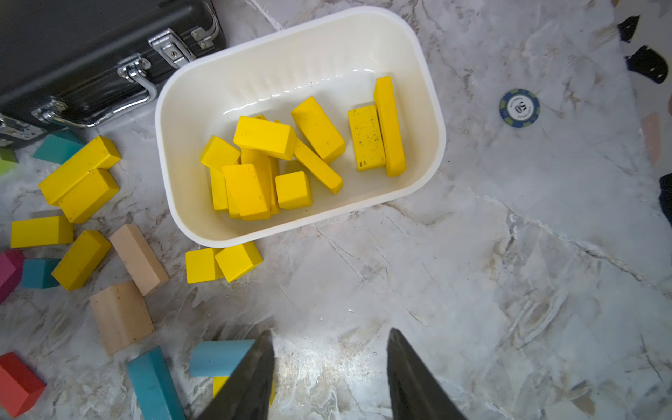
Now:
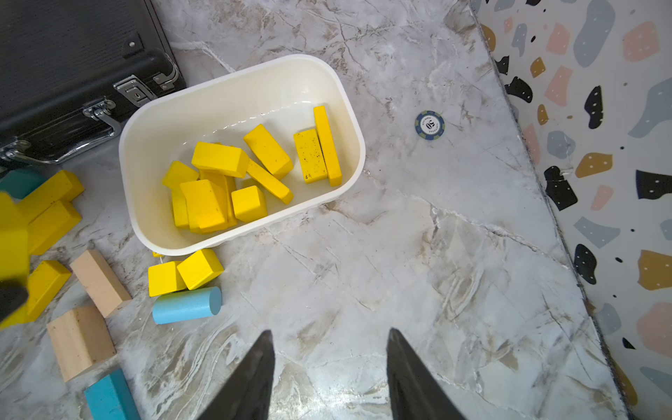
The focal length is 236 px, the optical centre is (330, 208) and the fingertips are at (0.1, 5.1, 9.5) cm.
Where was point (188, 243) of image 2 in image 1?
[227, 232]
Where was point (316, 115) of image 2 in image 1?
[379, 88]
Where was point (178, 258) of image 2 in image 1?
[217, 248]
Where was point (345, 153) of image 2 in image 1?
[413, 141]
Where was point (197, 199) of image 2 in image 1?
[239, 185]
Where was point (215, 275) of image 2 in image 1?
[254, 267]
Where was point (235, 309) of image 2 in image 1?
[273, 303]
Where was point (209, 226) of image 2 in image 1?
[250, 214]
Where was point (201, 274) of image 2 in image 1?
[240, 267]
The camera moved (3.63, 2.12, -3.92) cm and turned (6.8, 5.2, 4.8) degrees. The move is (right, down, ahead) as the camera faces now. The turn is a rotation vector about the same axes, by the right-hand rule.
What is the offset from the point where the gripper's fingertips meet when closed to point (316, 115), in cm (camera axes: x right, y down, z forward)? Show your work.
In image 1: (379, 88)
Lens distortion: small
Without the rotation = (379, 88) rotated by (-6.8, -5.2, -4.8) degrees = (347, 120)
Shift in x = 347 - 316 = 31 px
Pixels from centre = 347 - 330 = 17 px
Depth = (focal length * move right - pixels from centre * move ahead) / shift = (236 * 3.63 - 17 * (-3.92)) / 31 = (856.68 - (-66.64)) / 31 = 923.32 / 31 = 29.8 cm
Right of the camera ~ -1.8 cm
Down from the camera ~ -11.0 cm
From the fingertips = (right, down, depth) - fingertips = (-1.8, -11.0, 29.8) - (0.1, 5.1, 9.5) = (-1.9, -16.1, 20.3) cm
Between the fingers? no
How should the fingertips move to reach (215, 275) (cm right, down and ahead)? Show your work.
In image 1: (254, 267)
Lens distortion: small
Without the rotation = (254, 267) rotated by (-6.8, -5.2, -4.8) degrees = (233, 308)
Shift in y = 308 - 275 = 33 px
Pixels from centre = 308 - 208 = 100 px
Depth = (focal length * move down - pixels from centre * move ahead) / shift = (236 * 2.12 - 100 * (-3.92)) / 33 = (500.32 - (-392)) / 33 = 892.32 / 33 = 27.0 cm
Right of the camera ~ -13.2 cm
Down from the camera ~ 7.2 cm
From the fingertips = (right, down, depth) - fingertips = (-13.2, 7.2, 27.0) - (0.1, 5.1, 9.5) = (-13.3, 2.1, 17.5) cm
Between the fingers? no
